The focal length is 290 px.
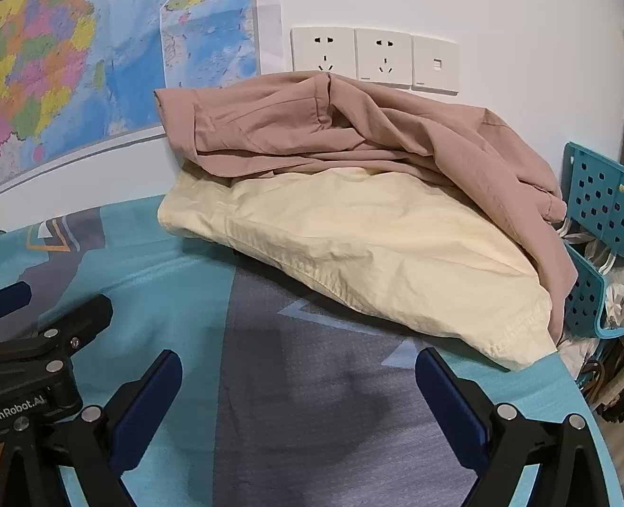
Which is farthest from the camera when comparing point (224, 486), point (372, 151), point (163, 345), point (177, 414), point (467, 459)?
point (372, 151)

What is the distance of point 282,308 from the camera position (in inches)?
10.45

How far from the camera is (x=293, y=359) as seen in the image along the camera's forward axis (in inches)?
8.66

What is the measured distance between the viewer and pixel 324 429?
171 mm

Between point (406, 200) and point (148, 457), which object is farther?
point (406, 200)

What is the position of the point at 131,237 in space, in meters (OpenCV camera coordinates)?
(-0.282, -0.030, 0.398)

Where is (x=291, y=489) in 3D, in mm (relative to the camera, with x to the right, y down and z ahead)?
(-10, 143, 135)

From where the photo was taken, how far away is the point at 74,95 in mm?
289

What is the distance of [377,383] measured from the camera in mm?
200

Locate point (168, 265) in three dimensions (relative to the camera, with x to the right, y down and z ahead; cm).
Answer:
(-17.1, 1.3, 31.9)

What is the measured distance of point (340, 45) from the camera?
0.32 meters

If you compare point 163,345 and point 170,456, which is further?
point 163,345

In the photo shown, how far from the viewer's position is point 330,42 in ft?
1.05

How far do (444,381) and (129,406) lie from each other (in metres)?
0.10

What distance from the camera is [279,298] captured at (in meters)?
0.28

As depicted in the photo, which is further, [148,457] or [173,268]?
[173,268]

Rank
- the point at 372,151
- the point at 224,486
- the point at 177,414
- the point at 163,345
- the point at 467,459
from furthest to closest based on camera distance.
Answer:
1. the point at 372,151
2. the point at 163,345
3. the point at 177,414
4. the point at 224,486
5. the point at 467,459

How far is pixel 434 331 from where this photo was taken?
0.576 ft

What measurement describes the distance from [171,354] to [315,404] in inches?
5.01

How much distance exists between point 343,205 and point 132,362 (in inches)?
8.98

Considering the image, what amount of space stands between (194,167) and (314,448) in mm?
304

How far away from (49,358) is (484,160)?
32.4cm

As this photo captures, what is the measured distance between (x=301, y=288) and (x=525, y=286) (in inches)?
8.29
